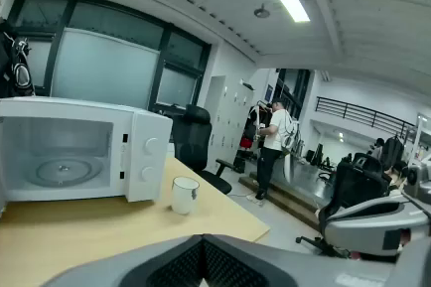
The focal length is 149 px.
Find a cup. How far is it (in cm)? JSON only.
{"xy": [186, 195], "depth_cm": 39.2}
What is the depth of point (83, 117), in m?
0.260
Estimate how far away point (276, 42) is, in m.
1.955
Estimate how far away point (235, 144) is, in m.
2.792
